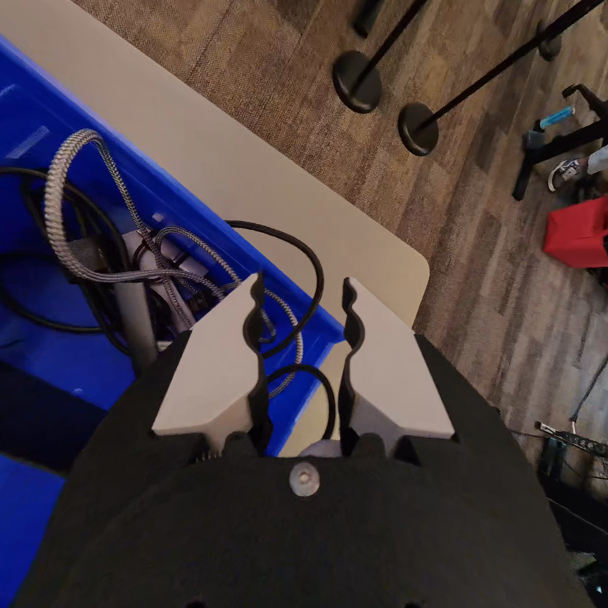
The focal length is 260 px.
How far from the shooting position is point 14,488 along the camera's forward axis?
175 millimetres

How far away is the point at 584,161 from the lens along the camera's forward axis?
1.628 metres

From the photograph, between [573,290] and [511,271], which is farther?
[573,290]

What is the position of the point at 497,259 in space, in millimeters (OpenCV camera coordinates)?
(1159, -264, 1524)

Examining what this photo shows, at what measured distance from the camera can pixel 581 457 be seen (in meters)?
1.912

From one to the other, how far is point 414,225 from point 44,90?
1370 millimetres

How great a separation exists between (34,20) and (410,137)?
4.521 ft

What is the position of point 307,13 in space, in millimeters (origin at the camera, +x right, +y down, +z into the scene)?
(13, -1180, 1035)

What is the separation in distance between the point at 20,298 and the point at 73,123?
0.428ft

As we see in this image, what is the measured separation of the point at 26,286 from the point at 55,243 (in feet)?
0.367

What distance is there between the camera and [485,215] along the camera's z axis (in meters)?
1.476

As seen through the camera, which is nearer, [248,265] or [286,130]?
[248,265]

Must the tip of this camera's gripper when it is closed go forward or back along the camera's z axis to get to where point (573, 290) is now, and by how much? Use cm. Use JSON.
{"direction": "forward", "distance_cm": 171.6}

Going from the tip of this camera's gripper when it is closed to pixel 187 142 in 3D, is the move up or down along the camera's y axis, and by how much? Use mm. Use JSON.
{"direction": "up", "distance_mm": 122}

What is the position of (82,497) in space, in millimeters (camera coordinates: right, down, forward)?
(-43, 38, 50)

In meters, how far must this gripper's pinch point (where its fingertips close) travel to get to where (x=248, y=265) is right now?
0.036

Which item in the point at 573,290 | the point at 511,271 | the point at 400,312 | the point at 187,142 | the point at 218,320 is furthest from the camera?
the point at 573,290

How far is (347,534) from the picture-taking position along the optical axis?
0.043m

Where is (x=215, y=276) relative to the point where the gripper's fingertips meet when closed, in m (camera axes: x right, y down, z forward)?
(-0.071, -0.007, 0.053)

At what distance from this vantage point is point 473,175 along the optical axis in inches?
56.40

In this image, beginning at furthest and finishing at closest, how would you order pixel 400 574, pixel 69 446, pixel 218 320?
pixel 69 446 → pixel 218 320 → pixel 400 574

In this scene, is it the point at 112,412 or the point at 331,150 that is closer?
the point at 112,412

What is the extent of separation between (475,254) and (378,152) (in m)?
0.802

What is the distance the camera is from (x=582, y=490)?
6.215 ft

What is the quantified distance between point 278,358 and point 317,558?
153 millimetres

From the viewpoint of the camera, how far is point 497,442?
6.0cm

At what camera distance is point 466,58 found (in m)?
1.393
